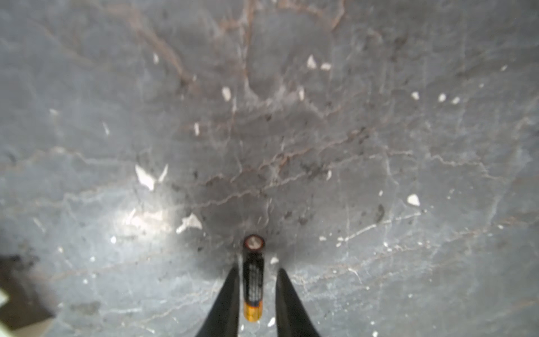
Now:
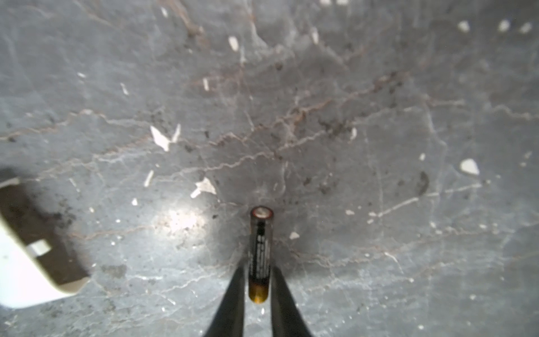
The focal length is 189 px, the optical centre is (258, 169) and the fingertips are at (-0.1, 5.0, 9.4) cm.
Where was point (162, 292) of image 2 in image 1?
[140, 323]
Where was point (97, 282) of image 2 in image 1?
[64, 321]
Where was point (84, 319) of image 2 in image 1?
out of view
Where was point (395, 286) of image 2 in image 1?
[355, 294]
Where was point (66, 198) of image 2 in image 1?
[27, 240]
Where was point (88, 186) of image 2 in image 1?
[57, 226]
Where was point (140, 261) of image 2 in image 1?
[117, 296]
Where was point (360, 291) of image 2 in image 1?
[327, 300]
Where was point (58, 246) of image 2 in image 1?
[15, 289]
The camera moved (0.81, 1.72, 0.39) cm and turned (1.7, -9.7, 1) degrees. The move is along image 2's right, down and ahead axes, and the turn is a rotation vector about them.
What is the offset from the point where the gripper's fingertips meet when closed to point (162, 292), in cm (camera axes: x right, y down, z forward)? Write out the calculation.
In image 1: (140, 323)
Lens distortion: small
Without the rotation = (140, 323) rotated by (-1.7, 9.7, -1) degrees = (181, 321)
Parallax in y = 321 - 292 = 29 px
Pixels from centre = 321 - 169 = 152 px
Depth = (focal length × move down - pixels from centre × move ahead) / parallax = (189 × 1.72 - 152 × 0.39) / 29 = (325.08 - 59.28) / 29 = 265.8 / 29 = 9.2 cm
Right of the camera ≈ -4.7 cm
Down from the camera ≈ 5.6 cm
From the fingertips = (right, down, depth) - fingertips = (-4.7, 5.6, 9.2) - (-0.1, 5.0, 9.4) = (-4.6, 0.6, -0.2) cm
Between the fingers? maybe
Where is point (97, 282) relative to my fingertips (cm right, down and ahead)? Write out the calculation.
In image 1: (64, 321)
Lens distortion: small
Without the rotation = (64, 321) rotated by (-1.7, 9.7, -1) degrees = (119, 311)
Parallax in y = 311 - 282 = 29 px
Pixels from centre = 311 - 169 = 142 px
Depth = (focal length × move down - pixels from centre × move ahead) / parallax = (189 × 1.72 - 142 × 0.39) / 29 = (325.08 - 55.38) / 29 = 269.7 / 29 = 9.3 cm
Right of the camera ≈ -7.9 cm
Down from the camera ≈ 5.2 cm
From the fingertips = (right, down, depth) - fingertips = (-7.9, 5.2, 9.3) - (-0.1, 5.0, 9.4) = (-7.8, 0.2, -0.1) cm
Between the fingers? no
